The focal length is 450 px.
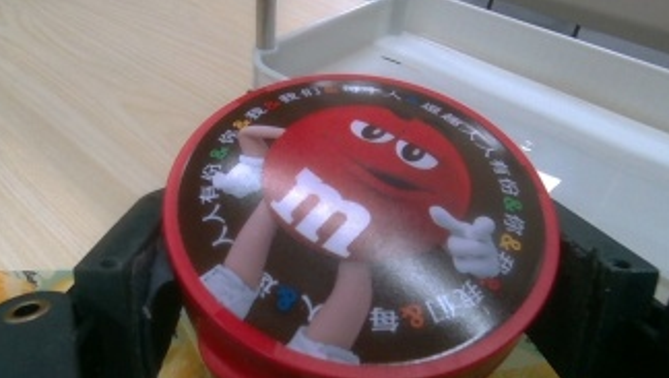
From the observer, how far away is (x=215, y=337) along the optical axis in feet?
0.208

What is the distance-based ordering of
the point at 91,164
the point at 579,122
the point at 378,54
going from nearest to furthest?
the point at 91,164 < the point at 579,122 < the point at 378,54

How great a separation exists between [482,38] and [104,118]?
1.034ft

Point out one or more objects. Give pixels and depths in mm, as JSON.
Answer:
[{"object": "red-rimmed lid", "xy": [362, 215], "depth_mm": 75}]

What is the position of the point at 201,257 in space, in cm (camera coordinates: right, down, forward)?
(-2.0, 1.0, 6.7)

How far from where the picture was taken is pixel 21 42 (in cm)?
38.9

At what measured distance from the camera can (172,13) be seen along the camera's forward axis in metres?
0.461

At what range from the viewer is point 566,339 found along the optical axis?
0.080 meters

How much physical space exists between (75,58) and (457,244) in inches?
16.36

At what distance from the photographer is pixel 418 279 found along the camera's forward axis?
0.224 ft

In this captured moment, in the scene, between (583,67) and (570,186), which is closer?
(570,186)

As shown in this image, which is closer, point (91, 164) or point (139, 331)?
point (139, 331)

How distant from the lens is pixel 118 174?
28.4cm

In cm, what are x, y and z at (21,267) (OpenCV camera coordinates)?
(-16.7, 4.2, 22.6)

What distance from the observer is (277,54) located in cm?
28.8

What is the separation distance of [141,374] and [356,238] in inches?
1.56

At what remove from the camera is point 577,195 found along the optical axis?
0.292 meters

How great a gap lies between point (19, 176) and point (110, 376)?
0.266 meters
